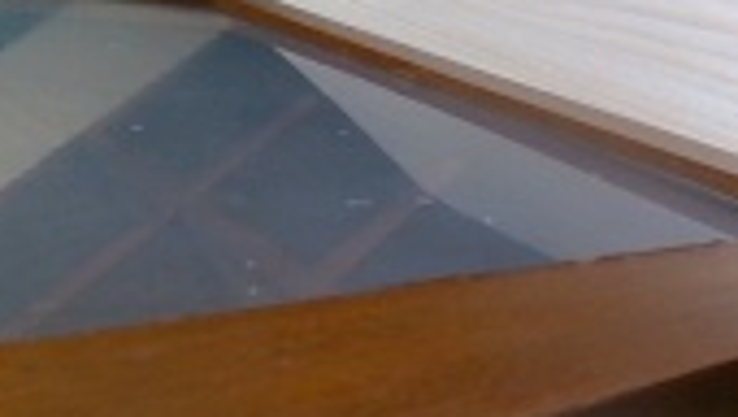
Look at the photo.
<question>How far is the spot at pixel (570, 41) from where the picture was taken?</question>
<answer>About 35.0cm.</answer>
<question>How far is the spot at pixel (631, 345) from where the picture was taken?</question>
<answer>About 8.7cm.</answer>
<question>How far is the spot at pixel (492, 241) from where the picture was taken?</question>
<answer>About 17.1cm.</answer>
<question>How far is the spot at pixel (540, 340) from where the picture was taken?</question>
<answer>About 8.5cm.</answer>
<question>How far is the spot at pixel (601, 180) from where the picture was taken?</question>
<answer>About 21.1cm.</answer>
<question>How far is the spot at pixel (523, 293) from where the picture was taken?</question>
<answer>About 9.4cm.</answer>
<question>How far is it from the spot at pixel (722, 288) over to the spot at pixel (601, 180)?</question>
<answer>About 10.5cm.</answer>
<question>What's the depth of the spot at pixel (722, 288) in this frame?</question>
<answer>About 10.8cm.</answer>
